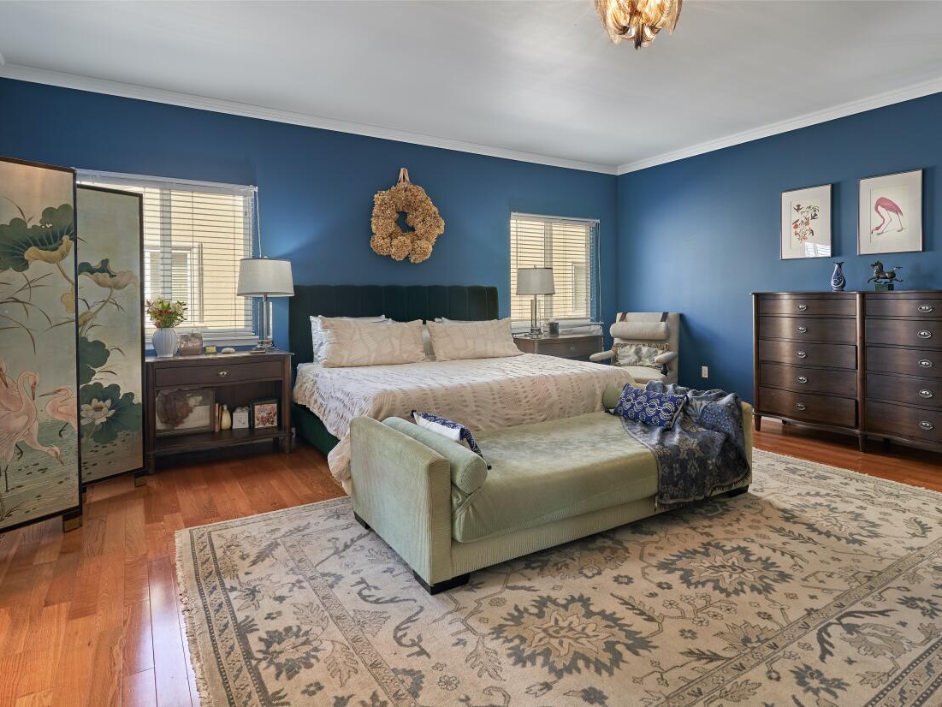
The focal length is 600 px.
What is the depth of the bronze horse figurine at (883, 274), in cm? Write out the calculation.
Edges: (868, 280), (902, 280)
Physical size ≈ 26.0 cm
Size in the image = 902 - 868 = 34 px
Depth = focal length * physical size / size in the image = 600 * 26.0 / 34 = 458.8 cm
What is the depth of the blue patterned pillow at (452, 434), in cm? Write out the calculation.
Edges: (411, 414), (480, 449)
Physical size ≈ 34.9 cm
Size in the image = sqrt((480 - 411)^2 + (449 - 414)^2) = 77 px
Depth = focal length * physical size / size in the image = 600 * 34.9 / 77 = 271.9 cm
